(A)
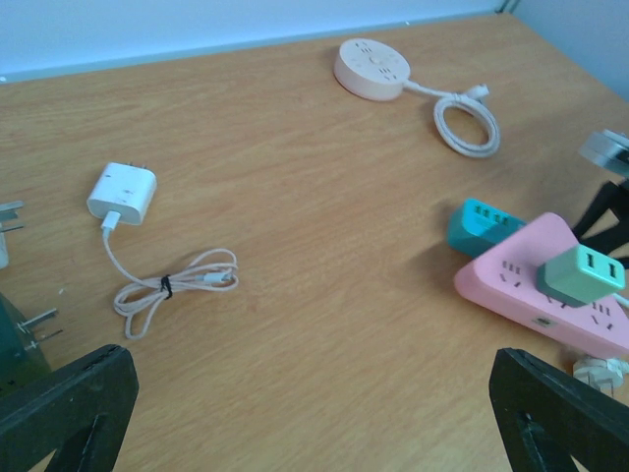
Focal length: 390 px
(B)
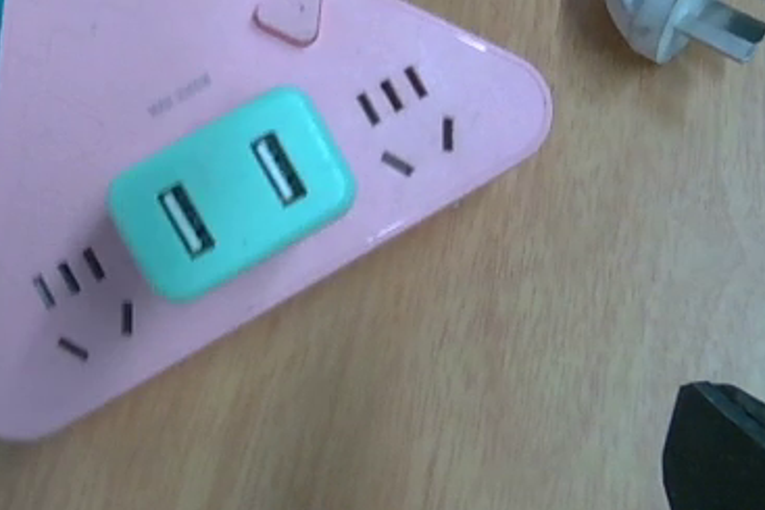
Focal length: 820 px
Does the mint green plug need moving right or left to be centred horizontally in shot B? right
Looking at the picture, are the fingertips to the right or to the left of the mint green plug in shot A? left
